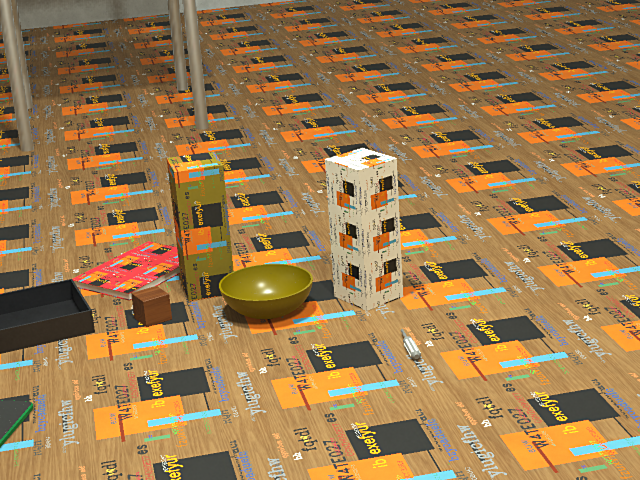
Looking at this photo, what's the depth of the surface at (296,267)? Roughly 182 centimetres.
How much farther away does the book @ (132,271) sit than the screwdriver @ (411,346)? About 32 centimetres further away.
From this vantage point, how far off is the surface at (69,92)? About 314 centimetres.
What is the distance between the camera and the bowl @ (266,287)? Looks like 184 centimetres.
